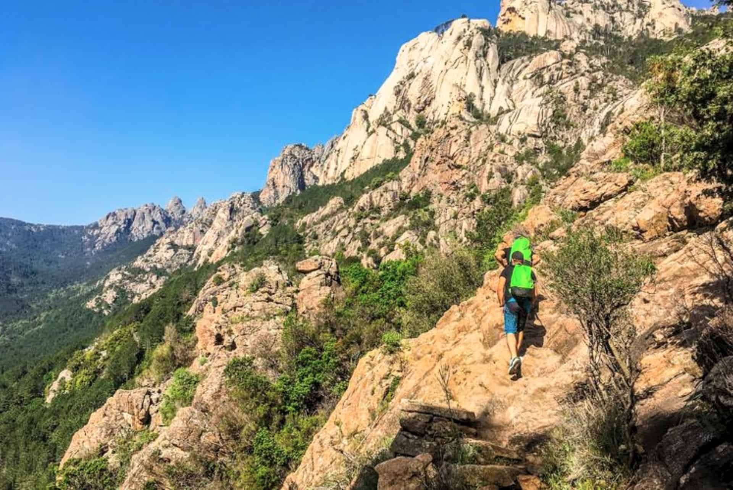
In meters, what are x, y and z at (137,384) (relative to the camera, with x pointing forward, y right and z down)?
(73.56, -39.01, 23.71)

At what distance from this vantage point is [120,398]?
47344 mm

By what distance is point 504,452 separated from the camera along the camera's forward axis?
7555 millimetres

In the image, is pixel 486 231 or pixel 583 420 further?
pixel 486 231

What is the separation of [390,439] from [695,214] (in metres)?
11.5

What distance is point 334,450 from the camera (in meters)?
15.4

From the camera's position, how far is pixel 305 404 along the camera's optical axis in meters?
32.7

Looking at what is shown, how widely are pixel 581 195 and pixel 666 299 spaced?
1480 cm

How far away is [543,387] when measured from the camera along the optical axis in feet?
31.9

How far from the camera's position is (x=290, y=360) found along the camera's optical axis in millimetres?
36188

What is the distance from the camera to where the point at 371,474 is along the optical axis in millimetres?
8734

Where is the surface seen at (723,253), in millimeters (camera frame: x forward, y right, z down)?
(9281, 7660, 172)

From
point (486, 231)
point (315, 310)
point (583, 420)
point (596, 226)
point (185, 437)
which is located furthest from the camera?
point (486, 231)

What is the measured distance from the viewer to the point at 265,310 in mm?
45406

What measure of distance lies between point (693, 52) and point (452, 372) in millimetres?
9890

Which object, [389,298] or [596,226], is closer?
[596,226]

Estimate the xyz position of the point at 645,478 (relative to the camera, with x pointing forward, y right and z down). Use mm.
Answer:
(5461, 3523, 2952)

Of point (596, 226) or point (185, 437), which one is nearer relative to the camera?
point (596, 226)

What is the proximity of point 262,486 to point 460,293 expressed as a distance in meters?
18.5

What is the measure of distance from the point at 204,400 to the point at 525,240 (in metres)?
29.8

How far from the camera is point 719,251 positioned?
35.3ft

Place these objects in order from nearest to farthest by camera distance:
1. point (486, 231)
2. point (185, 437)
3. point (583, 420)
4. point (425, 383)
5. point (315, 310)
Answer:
point (583, 420)
point (425, 383)
point (185, 437)
point (315, 310)
point (486, 231)

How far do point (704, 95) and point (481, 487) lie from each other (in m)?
9.05
